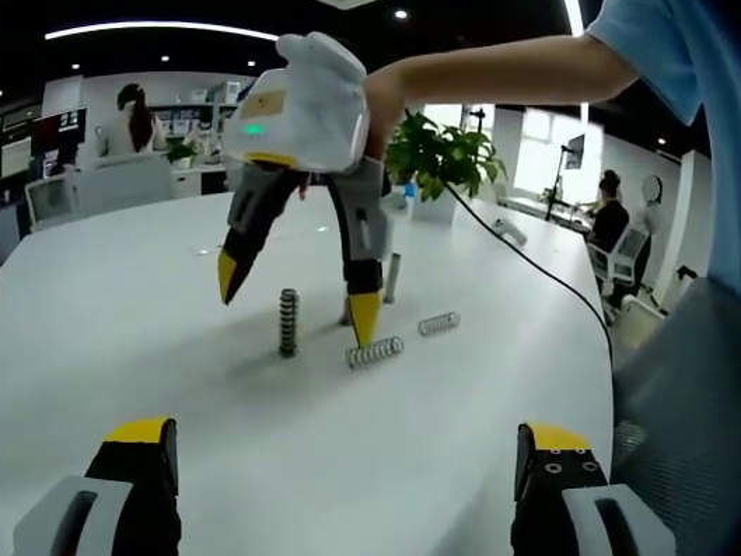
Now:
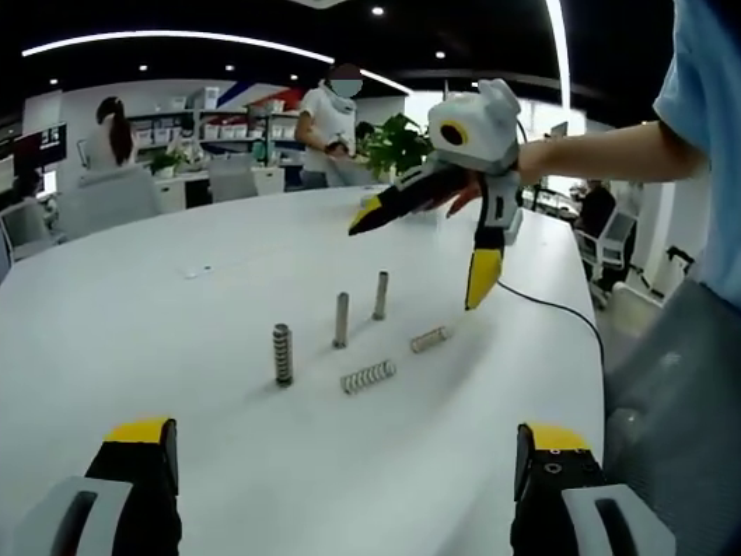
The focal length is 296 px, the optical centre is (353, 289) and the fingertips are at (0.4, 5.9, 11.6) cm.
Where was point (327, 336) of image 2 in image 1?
[334, 313]
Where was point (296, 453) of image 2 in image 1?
[295, 423]
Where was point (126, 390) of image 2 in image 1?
[127, 358]
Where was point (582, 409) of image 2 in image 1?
[589, 405]
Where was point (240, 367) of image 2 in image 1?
[243, 338]
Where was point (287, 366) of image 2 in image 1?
[293, 334]
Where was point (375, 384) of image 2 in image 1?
[381, 360]
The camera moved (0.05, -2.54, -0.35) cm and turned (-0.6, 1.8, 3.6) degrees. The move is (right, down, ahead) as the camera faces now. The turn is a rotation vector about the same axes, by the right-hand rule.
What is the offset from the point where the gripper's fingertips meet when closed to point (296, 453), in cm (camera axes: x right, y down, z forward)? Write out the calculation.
Same point in image 1: (295, 423)
Lens distortion: too large to triangulate
Depth: about 18.3 cm
Right of the camera: about -4.0 cm
Down from the camera: about 11.5 cm
From the fingertips = (right, down, depth) - fingertips = (-4.0, 11.5, 18.3) - (0.4, 5.9, 11.6) = (-4.4, 5.6, 6.7) cm
If I closed now, would that point be between the fingertips? no
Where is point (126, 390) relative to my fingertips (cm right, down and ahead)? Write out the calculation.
Same point in image 1: (127, 358)
Lens distortion: too large to triangulate
Depth: about 20.4 cm
Right of the camera: about -21.1 cm
Down from the camera: about 9.4 cm
From the fingertips = (right, down, depth) - fingertips = (-21.1, 9.4, 20.4) - (0.4, 5.9, 11.6) = (-21.5, 3.5, 8.8) cm
If I closed now, would that point be between the fingertips? no
